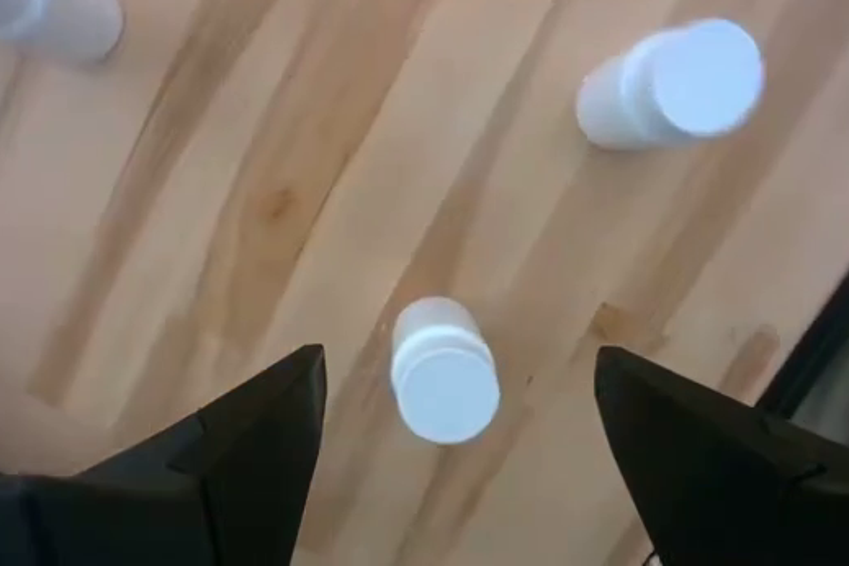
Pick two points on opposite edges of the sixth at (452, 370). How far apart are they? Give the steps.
Actual size ≈ 4.2 cm
Opposite edges: (390, 370), (496, 370)
Size in pixels = 496 - 390 = 106 px
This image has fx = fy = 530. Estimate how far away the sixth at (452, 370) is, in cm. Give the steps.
Depth = focal length × actual size / size in pixels = 530 × 4.2 / 106 = 21.0 cm
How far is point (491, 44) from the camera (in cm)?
25.5
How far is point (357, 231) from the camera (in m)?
0.271
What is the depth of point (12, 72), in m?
0.238
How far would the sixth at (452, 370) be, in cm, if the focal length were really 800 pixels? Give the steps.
Depth = focal length × actual size / size in pixels = 800 × 4.2 / 106 = 31.7 cm
